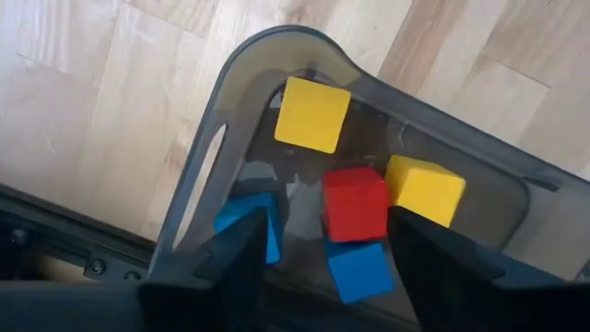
Q: how far is the red cube at column 355, row 203 off the gripper centerline, left or right? Measure in mm.
A: right 18 mm
Q: How far does the hand need to go straight ahead to be even with the blue cube at column 359, row 270? Measure in mm.
A: roughly 33 mm
Q: how far is the blue cube at column 359, row 270 off the gripper centerline, left or right? Measure in mm.
A: right 22 mm
Q: What is the Euclidean distance from the gripper fingertips to the yellow cube at column 313, row 112? Measure in mm.
A: roughly 53 mm
Q: how far up or down should you move the gripper, in its own frame, to line up on the blue cube at column 359, row 270? Measure in mm.
A: down 49 mm
